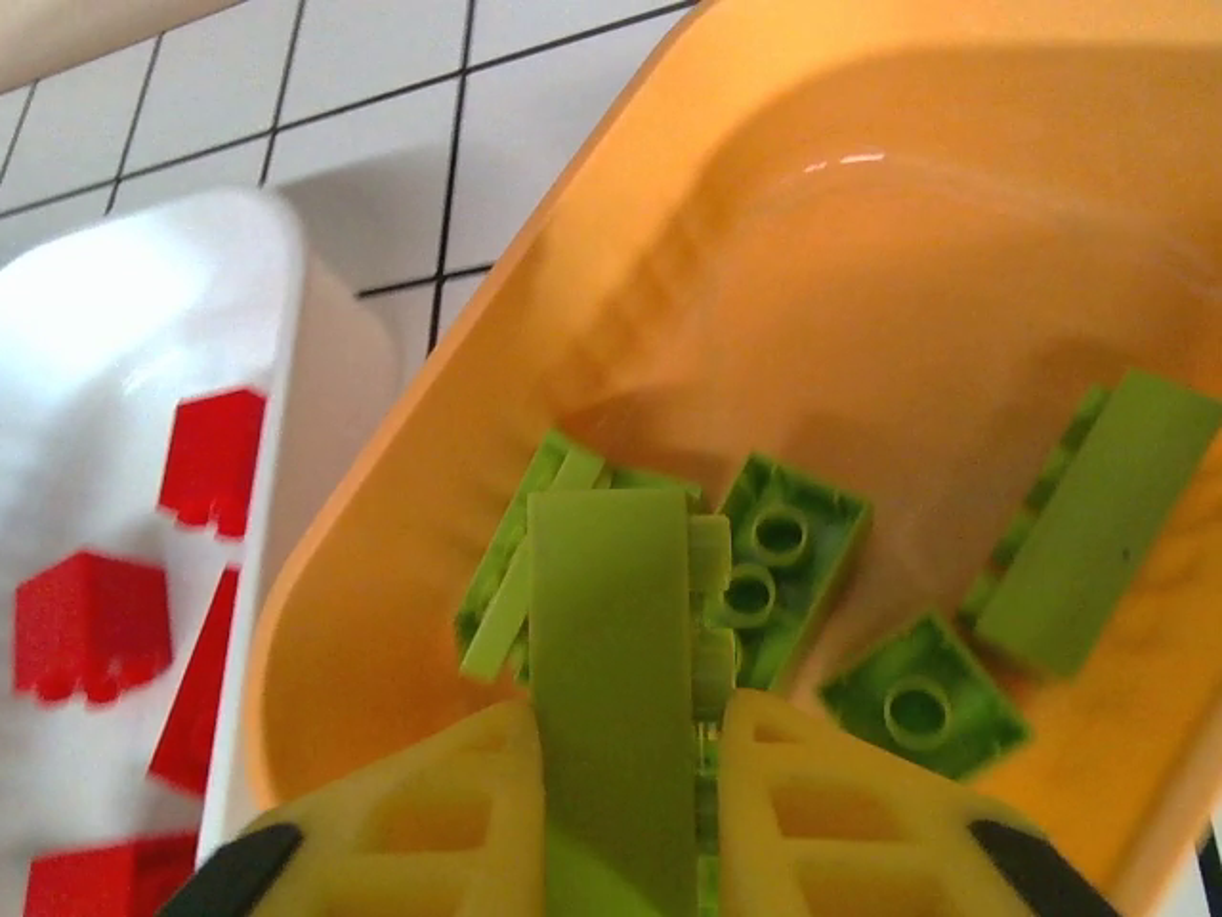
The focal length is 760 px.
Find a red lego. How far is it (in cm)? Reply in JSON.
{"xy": [214, 440], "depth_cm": 23.9}
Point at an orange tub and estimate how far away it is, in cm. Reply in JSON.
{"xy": [854, 243], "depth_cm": 21.8}
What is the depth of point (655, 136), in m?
0.192
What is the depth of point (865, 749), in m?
0.075
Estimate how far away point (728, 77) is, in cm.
19.6
